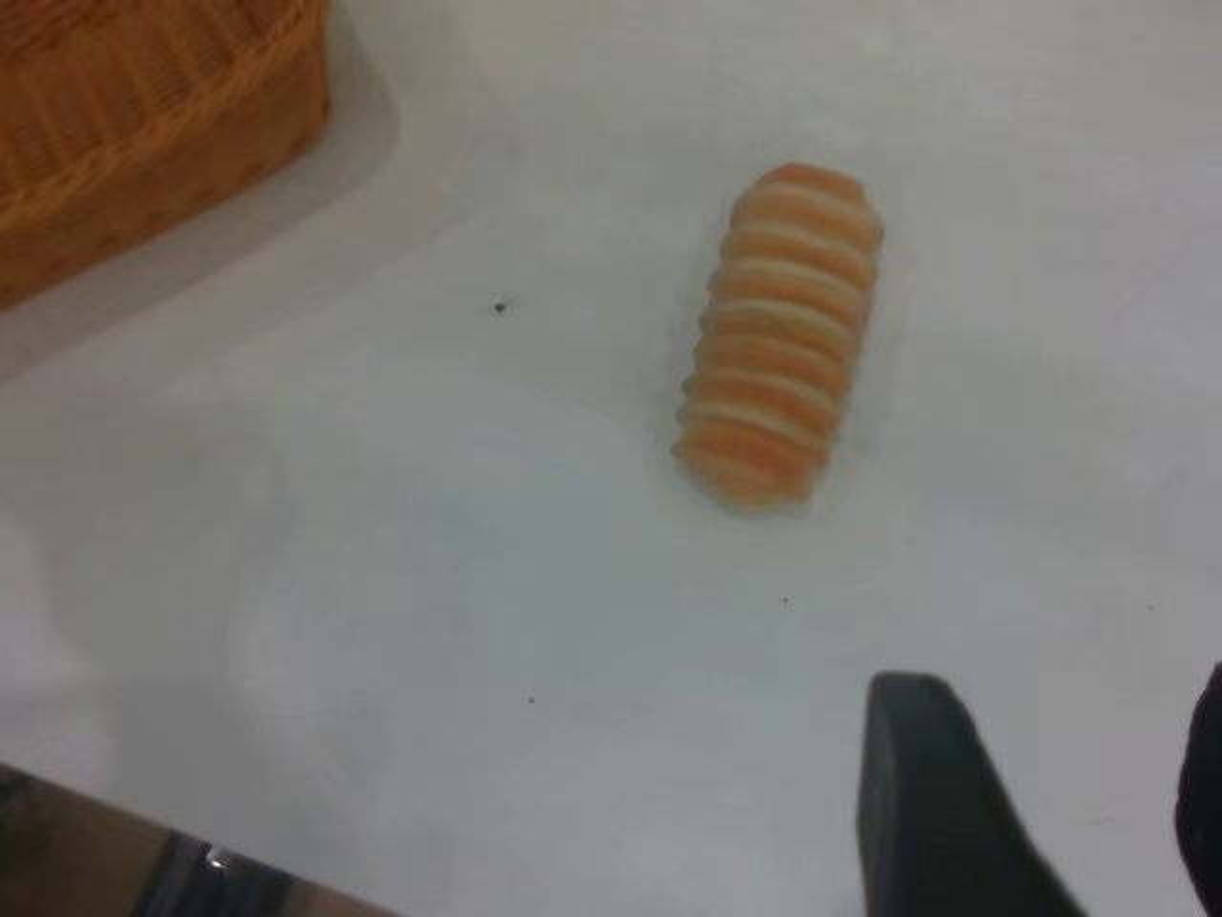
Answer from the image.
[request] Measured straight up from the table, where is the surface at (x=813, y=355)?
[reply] ~38 mm
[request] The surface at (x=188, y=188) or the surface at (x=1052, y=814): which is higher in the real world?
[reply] The surface at (x=188, y=188)
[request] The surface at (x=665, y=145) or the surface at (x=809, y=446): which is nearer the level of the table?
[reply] The surface at (x=665, y=145)
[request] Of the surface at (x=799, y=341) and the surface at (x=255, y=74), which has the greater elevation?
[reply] The surface at (x=255, y=74)
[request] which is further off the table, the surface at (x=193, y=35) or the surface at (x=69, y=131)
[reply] The surface at (x=193, y=35)
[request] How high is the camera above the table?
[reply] ~436 mm
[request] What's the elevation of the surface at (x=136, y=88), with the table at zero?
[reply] ~37 mm
